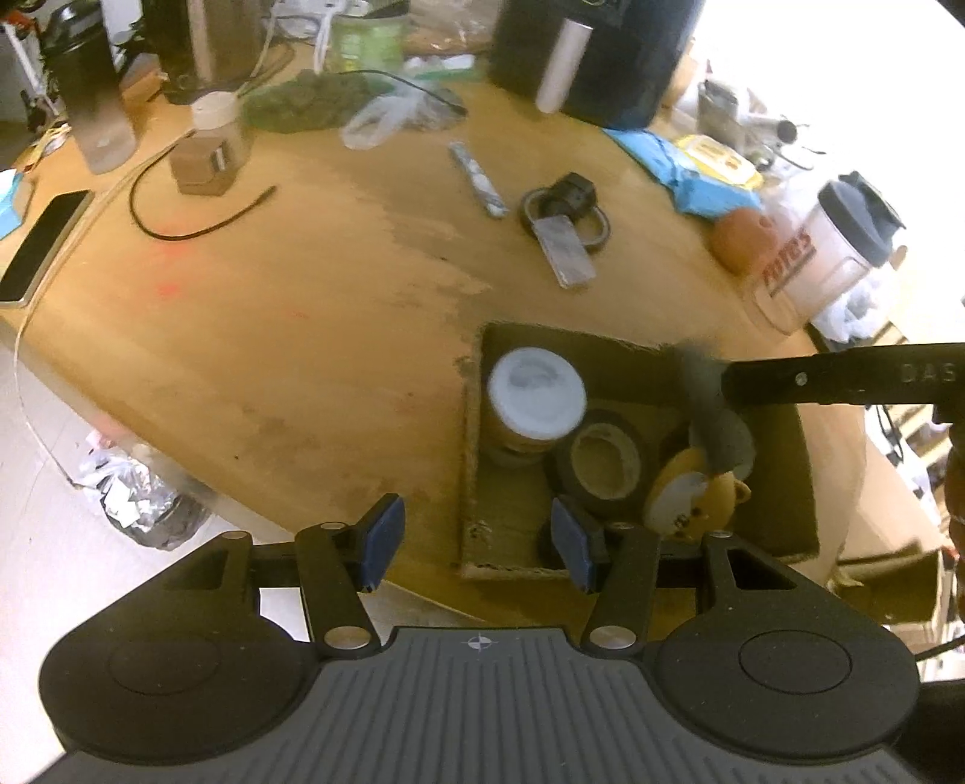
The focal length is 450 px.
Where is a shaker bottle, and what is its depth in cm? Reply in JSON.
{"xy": [845, 235], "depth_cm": 26.1}
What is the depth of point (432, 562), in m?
0.253
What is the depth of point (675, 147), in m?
0.491
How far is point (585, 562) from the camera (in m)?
0.095
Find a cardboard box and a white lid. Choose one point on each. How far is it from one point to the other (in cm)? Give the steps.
Cardboard box: at (631, 379), depth ≈ 29.0 cm
White lid: at (537, 395), depth ≈ 23.9 cm
Difference across the image ≈ 7.2 cm
Depth difference = 29.0 - 23.9 = 5.1 cm
Straight-line distance = √(difference across the image² + depth difference²) = √(7.2² + 5.1²) = 8.8 cm
